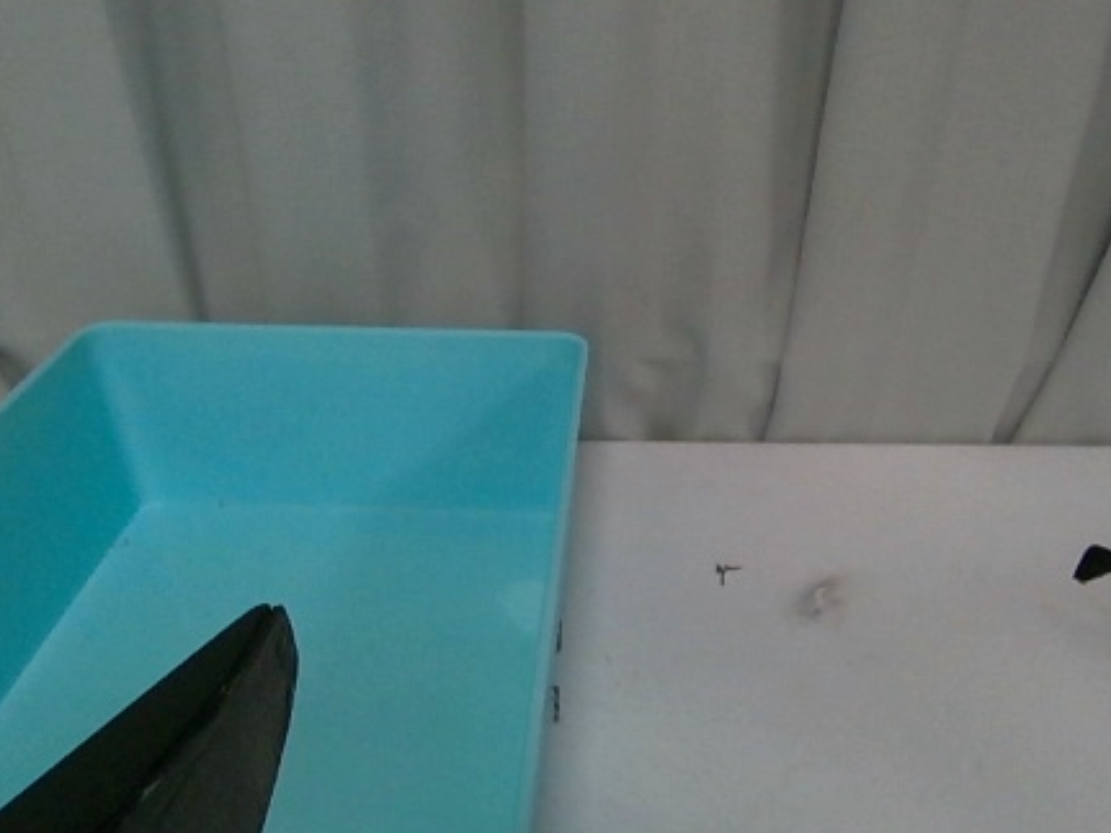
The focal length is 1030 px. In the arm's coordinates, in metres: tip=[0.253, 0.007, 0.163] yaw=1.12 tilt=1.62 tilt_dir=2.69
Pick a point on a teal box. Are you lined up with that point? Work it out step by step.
Teal box: at (295, 540)
Spot straight below the gripper: below the picture
Error right in the picture ≈ -0.153 m
Error up in the picture ≈ 0.339 m
Picture right, in the arm's axes = (cos(yaw), sin(yaw)) = (cos(1.12), sin(1.12)) = (0.436, 0.900)
Picture up, in the arm's axes = (-sin(yaw), cos(yaw)) = (-0.900, 0.436)
Move = error right · picture right + error up · picture up = -0.153 · (0.436, 0.900) + 0.339 · (-0.900, 0.436) = (-0.372, 0.010) m
New position = tip + move = (0.253, 0.007) + (-0.372, 0.010) = (-0.119, 0.017) m
Distance to move = √((-0.372)² + 0.010²) = 0.372 m
Lined up (within 0.02 m)? 0.372 ≥ 0.02, so no
